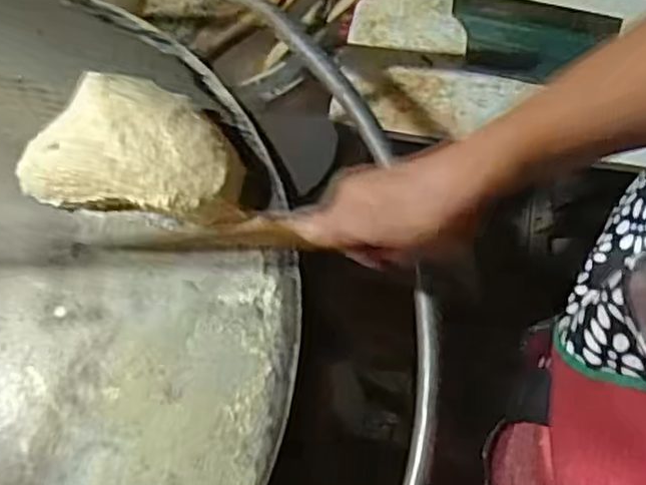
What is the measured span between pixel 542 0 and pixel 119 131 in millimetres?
552

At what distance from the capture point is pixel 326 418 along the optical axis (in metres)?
1.344

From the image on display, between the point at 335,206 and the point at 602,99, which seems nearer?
the point at 602,99

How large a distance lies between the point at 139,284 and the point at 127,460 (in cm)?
12.2

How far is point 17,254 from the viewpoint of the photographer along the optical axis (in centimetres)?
54.3

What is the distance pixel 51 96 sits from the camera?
600 millimetres

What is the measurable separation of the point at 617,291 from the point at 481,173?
0.729 ft

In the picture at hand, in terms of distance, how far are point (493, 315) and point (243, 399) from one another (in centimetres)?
88.6

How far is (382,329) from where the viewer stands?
44.62 inches

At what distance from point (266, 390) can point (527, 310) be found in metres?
0.908

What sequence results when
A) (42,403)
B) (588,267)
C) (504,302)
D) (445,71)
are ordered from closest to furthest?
(588,267), (42,403), (445,71), (504,302)

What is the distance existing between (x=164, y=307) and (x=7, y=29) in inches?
11.42

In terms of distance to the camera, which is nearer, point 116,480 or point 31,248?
point 116,480

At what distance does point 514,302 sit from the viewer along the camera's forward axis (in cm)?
128.7

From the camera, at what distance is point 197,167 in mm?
510

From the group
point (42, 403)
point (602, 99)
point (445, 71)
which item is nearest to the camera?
point (602, 99)

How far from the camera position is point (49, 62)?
613mm

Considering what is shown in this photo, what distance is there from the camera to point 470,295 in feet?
4.215

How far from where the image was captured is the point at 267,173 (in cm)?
55.0

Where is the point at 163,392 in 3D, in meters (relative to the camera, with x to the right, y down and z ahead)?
(-0.107, 0.102, 0.494)

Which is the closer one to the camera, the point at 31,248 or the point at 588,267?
the point at 588,267

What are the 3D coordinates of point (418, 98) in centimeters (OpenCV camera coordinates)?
(10.6, -15.8, 77.1)

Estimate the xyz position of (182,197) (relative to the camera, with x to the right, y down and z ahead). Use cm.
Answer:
(-9.6, -3.1, 51.0)
